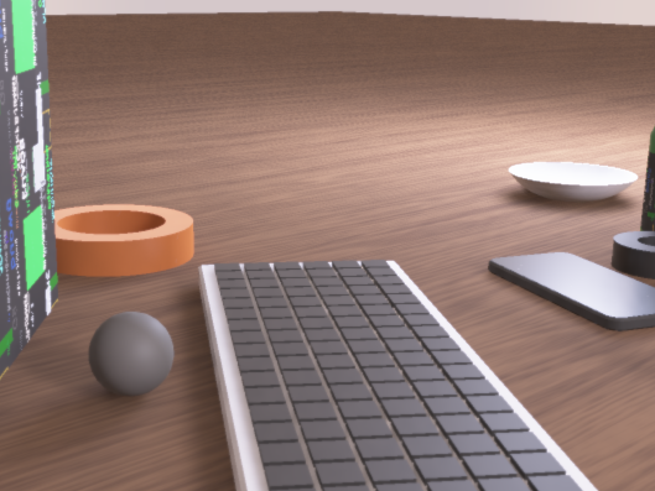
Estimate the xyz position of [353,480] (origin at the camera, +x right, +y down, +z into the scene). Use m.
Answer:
(0.009, 0.085, 0.375)

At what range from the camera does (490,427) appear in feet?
1.39

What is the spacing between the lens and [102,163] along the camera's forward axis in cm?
109.1

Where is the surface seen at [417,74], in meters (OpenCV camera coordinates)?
(0.192, -0.364, 2.217)

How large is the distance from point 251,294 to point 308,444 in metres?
0.21

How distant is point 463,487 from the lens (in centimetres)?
37.2

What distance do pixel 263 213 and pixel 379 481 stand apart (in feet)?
1.71

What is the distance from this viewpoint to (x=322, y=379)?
0.48m

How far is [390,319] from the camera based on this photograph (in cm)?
55.5

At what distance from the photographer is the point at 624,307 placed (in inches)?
24.27

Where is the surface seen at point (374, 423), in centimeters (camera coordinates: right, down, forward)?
(1.9, 7.3, 42.4)

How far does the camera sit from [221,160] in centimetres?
113.0

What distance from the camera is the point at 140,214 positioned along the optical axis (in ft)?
2.51

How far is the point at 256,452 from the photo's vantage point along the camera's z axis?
15.81 inches
